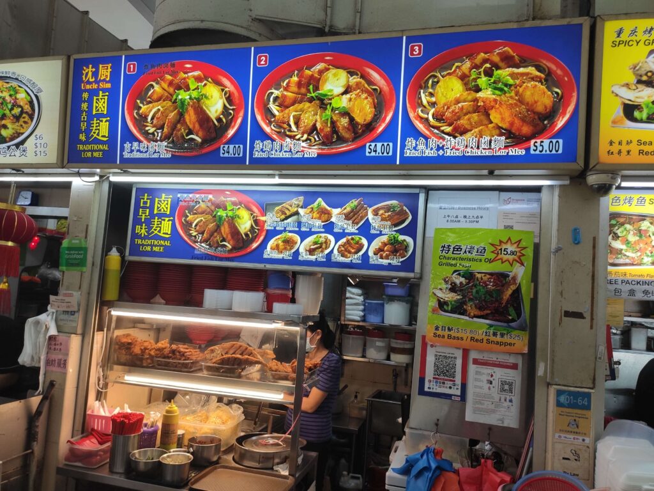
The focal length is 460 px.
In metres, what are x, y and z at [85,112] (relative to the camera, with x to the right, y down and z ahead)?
(-2.01, -1.11, 3.86)

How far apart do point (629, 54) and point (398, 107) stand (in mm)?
1385

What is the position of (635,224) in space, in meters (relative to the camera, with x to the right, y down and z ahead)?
(2.82, -0.20, 4.23)

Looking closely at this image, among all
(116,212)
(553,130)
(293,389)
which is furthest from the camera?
(116,212)

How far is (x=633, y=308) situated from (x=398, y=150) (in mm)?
4121

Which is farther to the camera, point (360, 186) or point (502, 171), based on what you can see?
point (360, 186)

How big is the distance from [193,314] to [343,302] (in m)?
3.14

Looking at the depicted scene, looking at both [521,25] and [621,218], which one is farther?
[621,218]

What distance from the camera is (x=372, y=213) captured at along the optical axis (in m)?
3.59

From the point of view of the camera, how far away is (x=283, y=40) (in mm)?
3385

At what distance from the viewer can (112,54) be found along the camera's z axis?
3.78 metres

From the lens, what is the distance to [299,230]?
12.2 feet

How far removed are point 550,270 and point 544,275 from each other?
0.19 ft

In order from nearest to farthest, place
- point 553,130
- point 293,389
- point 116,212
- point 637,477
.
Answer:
point 637,477 → point 553,130 → point 293,389 → point 116,212

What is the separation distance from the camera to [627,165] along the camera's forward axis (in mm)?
2713

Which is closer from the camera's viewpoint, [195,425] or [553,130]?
[553,130]

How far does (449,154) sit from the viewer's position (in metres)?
3.04

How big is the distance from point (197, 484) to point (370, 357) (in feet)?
11.6

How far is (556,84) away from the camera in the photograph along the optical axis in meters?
2.89

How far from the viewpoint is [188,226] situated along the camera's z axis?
397 cm

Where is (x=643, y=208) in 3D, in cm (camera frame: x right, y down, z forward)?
(287, -34, 421)

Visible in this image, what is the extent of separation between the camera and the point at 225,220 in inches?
153

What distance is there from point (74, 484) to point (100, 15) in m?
6.37
